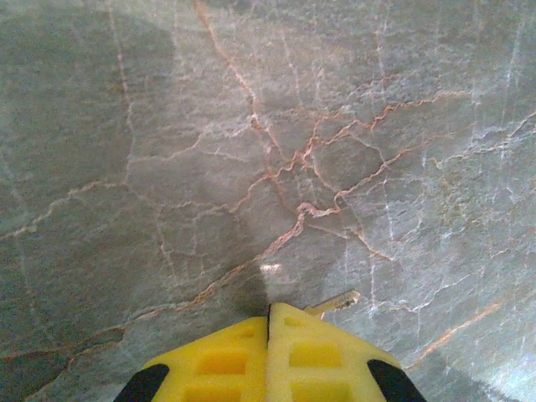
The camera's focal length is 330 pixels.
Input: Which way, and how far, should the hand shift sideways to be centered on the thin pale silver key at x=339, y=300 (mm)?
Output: right by 24
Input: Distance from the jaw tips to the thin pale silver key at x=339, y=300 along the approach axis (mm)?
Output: 15
